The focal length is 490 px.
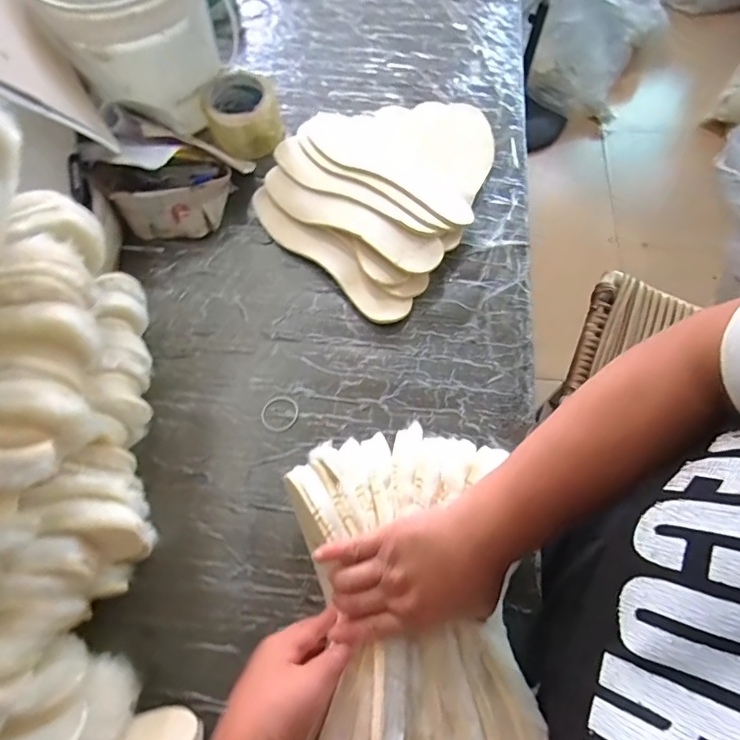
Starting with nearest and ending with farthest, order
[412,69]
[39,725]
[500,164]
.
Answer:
[39,725], [500,164], [412,69]

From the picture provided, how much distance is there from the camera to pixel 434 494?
0.42 m

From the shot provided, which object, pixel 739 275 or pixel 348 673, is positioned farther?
pixel 739 275

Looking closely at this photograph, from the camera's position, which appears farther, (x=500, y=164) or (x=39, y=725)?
(x=500, y=164)

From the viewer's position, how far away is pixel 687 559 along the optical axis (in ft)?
0.71

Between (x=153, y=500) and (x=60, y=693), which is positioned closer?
(x=60, y=693)

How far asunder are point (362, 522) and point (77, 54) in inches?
25.11

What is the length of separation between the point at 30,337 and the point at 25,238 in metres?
0.10

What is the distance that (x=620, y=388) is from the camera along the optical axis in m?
0.33

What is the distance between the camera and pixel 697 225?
166.8 cm

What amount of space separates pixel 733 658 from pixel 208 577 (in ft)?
1.44

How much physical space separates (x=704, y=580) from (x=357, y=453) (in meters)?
0.29

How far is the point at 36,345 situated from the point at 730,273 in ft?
4.78

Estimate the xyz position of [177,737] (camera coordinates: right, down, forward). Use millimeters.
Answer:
(-152, 290, 384)

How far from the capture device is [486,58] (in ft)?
2.57

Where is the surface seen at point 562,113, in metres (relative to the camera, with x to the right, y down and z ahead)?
(0.707, -0.941, 1.785)

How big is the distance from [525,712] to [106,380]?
0.47m

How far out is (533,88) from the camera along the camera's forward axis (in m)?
1.74

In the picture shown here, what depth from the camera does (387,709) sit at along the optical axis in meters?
0.37

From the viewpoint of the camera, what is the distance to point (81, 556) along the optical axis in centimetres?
38.6

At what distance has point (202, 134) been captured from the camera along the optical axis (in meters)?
0.71

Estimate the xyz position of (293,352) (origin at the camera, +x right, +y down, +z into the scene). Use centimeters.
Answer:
(-9.3, -2.1, 59.4)

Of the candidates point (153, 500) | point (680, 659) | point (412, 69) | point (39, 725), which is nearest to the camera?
point (680, 659)
